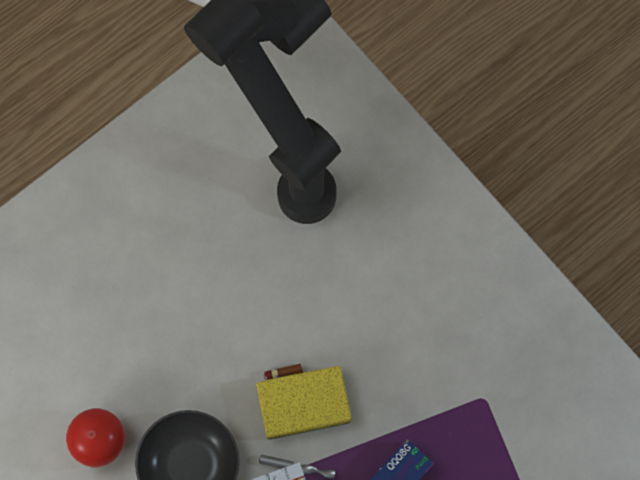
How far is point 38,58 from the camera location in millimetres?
2747

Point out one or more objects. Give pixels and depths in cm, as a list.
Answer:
- sponge [303,402]: 188.1 cm

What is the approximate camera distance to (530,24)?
2.76 meters

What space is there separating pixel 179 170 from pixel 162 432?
1.179 ft

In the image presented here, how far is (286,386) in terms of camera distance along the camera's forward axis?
1886 millimetres

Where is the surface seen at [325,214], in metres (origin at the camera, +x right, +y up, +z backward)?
(0.007, 0.034, -1.954)

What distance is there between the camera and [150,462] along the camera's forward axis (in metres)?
1.88

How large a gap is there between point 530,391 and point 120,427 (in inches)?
21.06

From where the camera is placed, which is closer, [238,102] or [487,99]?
[238,102]

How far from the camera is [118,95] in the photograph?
272.8 centimetres

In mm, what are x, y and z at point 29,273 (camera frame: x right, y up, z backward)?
(-390, -45, -1958)

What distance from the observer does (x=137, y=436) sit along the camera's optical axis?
190.4 centimetres

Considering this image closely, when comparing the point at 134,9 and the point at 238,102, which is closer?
the point at 238,102

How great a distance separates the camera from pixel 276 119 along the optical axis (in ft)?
5.60

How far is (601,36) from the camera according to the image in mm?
2753

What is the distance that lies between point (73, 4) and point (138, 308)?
1.01m

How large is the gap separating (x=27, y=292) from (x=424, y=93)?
1.03m

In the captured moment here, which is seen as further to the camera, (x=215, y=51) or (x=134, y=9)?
(x=134, y=9)
